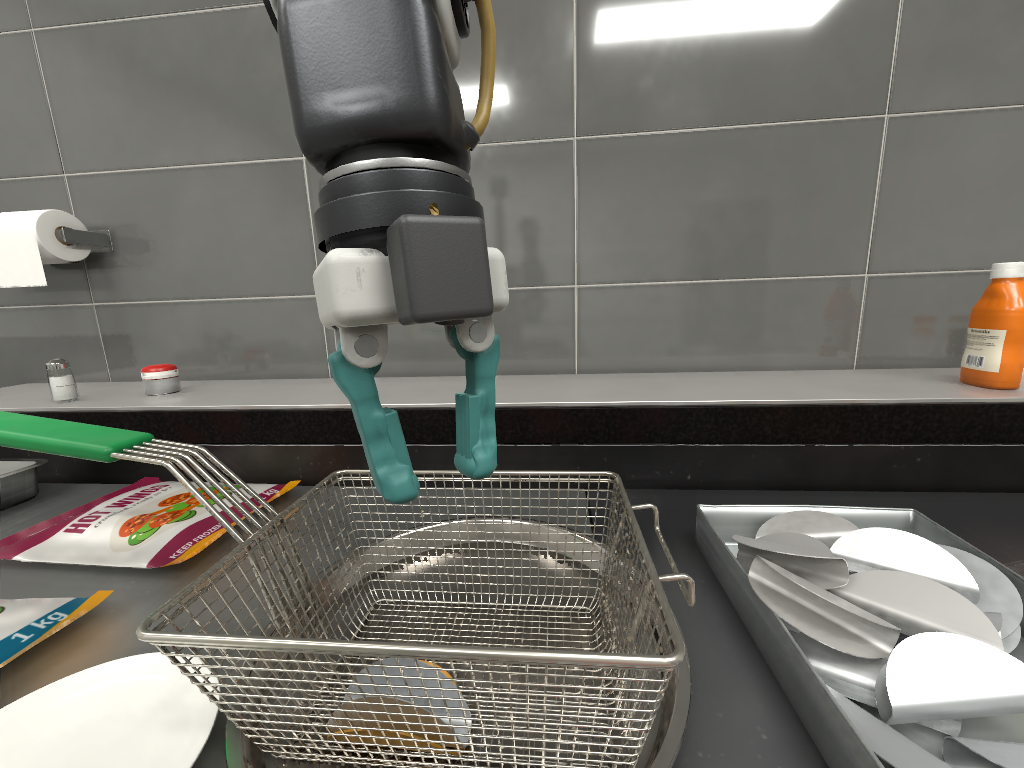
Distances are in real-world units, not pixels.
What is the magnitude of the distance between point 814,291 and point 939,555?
659 mm

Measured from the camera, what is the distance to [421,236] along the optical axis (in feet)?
0.455

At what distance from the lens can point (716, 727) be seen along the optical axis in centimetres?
31.7

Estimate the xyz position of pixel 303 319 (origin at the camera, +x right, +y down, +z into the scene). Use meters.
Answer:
(-0.504, -0.156, 1.011)

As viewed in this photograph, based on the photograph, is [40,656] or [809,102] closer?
[40,656]

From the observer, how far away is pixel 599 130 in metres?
0.870

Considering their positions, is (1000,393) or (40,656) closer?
(40,656)

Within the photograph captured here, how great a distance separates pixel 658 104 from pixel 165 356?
4.260 feet

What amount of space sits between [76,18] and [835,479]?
1.792 metres

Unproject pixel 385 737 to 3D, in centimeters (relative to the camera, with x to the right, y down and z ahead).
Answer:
(-8.1, 22.8, 26.9)

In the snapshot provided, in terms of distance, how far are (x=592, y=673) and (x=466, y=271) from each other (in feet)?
1.211

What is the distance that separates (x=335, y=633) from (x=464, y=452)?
34.3 cm

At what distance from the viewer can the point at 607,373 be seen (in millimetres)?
967

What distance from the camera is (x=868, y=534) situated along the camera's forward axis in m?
0.431

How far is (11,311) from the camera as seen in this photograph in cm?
108.1

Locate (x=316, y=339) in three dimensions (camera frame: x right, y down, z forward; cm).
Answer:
(-47.6, -10.8, 101.8)

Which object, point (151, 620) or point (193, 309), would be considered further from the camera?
point (193, 309)

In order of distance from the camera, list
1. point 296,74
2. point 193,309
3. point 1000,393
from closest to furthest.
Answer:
1. point 296,74
2. point 1000,393
3. point 193,309

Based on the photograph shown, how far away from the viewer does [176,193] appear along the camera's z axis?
38.62 inches

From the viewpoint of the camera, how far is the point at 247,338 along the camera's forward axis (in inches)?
40.71

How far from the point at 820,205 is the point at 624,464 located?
2.252 ft

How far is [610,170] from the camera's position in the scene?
2.898ft

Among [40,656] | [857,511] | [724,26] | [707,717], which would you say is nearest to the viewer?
[707,717]
